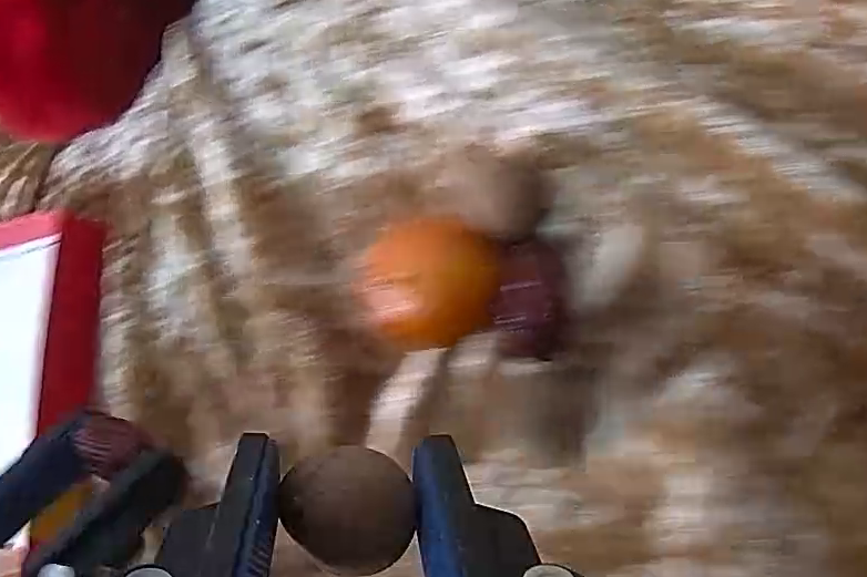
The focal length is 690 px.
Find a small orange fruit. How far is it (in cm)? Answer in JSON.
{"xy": [430, 274], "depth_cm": 16.7}
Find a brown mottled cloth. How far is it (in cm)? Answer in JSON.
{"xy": [862, 114], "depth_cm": 11.3}
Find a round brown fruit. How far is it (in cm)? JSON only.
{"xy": [350, 498], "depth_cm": 11.2}
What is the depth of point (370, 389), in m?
0.195
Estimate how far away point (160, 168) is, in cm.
26.9
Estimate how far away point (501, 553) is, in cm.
8.7
